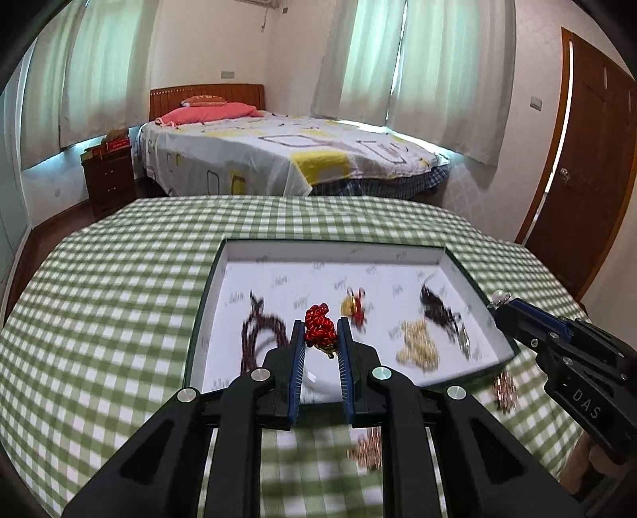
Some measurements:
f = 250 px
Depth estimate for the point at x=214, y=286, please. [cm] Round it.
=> 25 centimeters.
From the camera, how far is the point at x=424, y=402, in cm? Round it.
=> 7 centimeters.
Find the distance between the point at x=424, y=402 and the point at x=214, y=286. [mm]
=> 235 millimeters.
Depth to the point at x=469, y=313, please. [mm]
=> 283 millimeters.
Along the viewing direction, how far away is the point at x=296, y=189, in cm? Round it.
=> 58 centimeters.
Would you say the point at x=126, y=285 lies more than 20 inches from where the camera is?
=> No.
